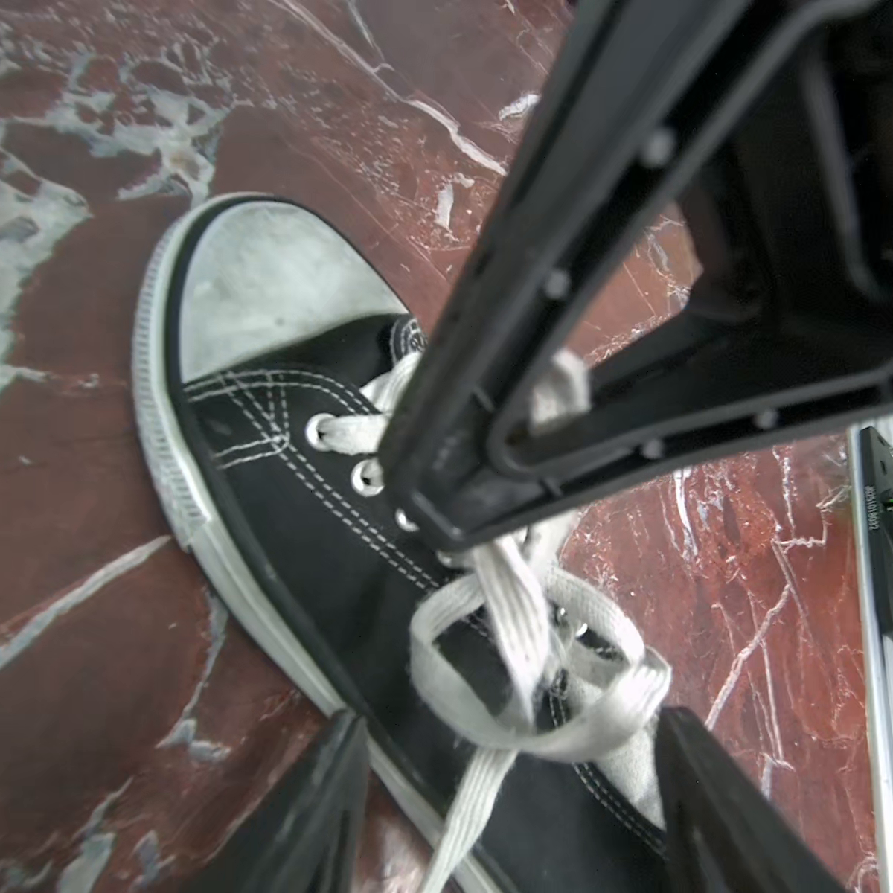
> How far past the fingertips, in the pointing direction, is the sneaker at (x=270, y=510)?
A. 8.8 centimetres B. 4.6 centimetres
B
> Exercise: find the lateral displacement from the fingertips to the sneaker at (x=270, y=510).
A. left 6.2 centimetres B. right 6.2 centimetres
A
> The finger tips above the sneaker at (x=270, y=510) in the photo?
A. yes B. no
B
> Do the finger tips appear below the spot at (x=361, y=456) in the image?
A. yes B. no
A
